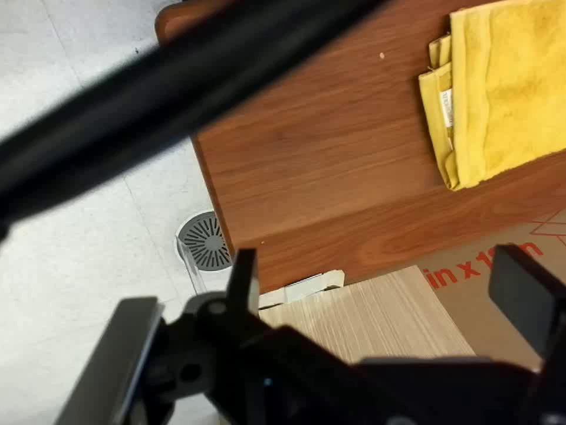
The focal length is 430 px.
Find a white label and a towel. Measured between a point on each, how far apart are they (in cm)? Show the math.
White label: at (446, 95), depth ≈ 44.5 cm
Towel: at (522, 40), depth ≈ 43.9 cm
Gap across the image ≈ 9.2 cm
Depth gap = 44.5 - 43.9 = 0.6 cm
Total distance = √(gap across the image² + depth gap²) = √(9.2² + 0.6²) = 9.2 cm
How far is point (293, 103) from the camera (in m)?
0.42
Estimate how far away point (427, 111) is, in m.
0.46
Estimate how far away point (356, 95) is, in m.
0.44
